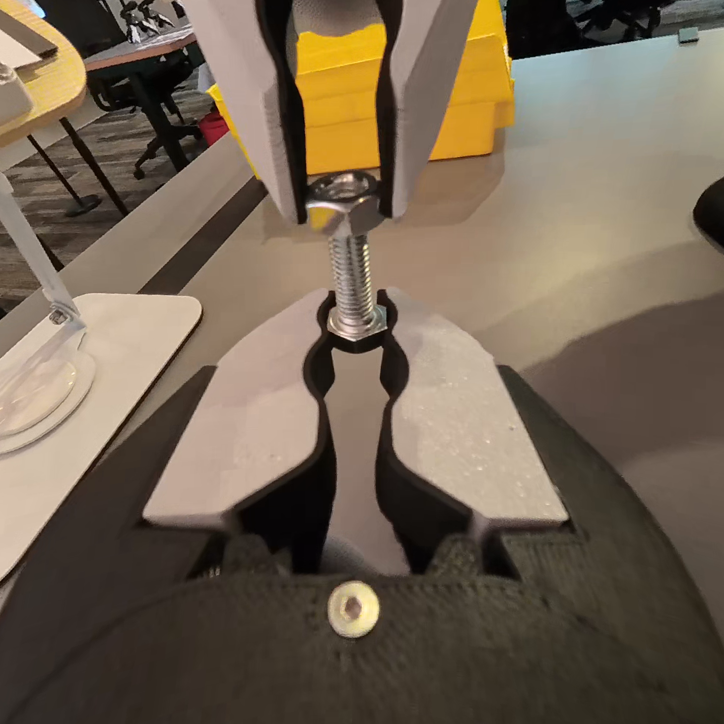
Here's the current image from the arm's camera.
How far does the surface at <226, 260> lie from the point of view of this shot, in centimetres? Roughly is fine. approximately 37 cm
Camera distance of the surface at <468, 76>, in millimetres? approximately 330 mm
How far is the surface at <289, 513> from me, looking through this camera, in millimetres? approximately 71 mm
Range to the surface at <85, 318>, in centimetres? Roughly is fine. approximately 35 cm
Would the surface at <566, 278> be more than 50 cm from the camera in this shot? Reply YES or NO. NO
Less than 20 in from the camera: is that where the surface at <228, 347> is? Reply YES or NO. YES
